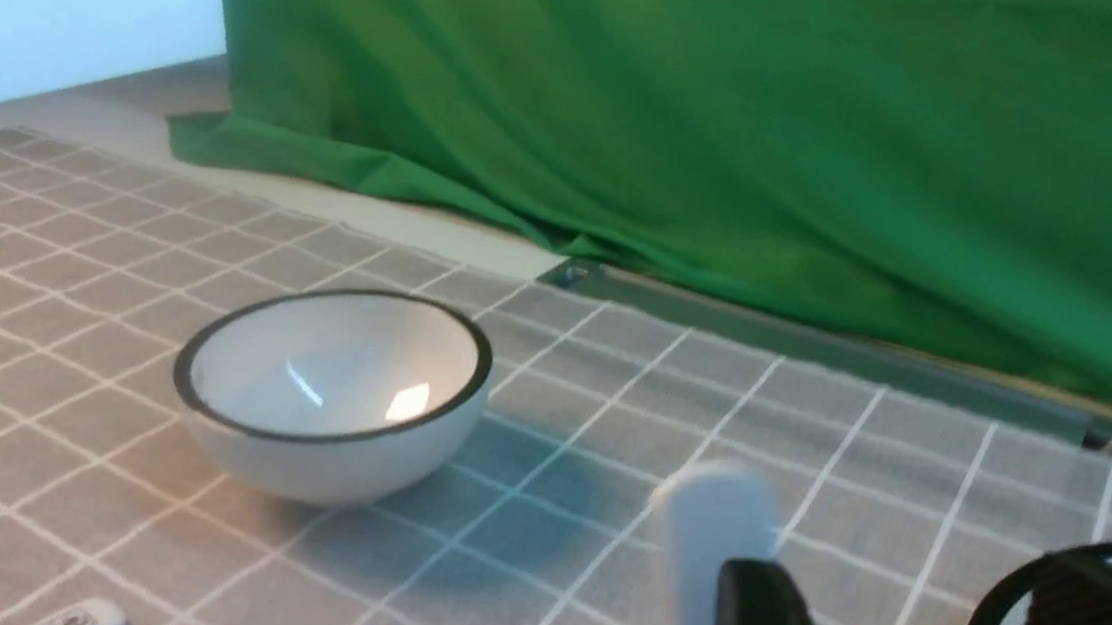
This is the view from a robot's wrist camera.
The bowl has a width of 10.3 cm.
